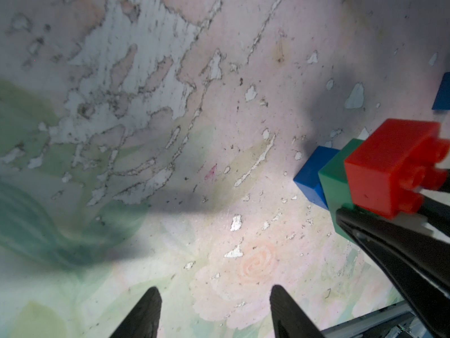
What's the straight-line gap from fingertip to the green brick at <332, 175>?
Looks like 8.5 cm.
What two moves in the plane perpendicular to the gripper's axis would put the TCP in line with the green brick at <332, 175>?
Aligning the claw with the green brick at <332, 175> in the gripper's own frame takes 6.5 cm to the right and 4.3 cm up.
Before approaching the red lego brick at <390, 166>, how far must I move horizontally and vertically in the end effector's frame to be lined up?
Move the gripper 7.3 cm to the right and 5.8 cm up.
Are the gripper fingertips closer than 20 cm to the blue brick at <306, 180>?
Yes.
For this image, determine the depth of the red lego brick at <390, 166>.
Maybe 7.8 cm.
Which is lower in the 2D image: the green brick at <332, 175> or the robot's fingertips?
The robot's fingertips are lower in the 2D image.
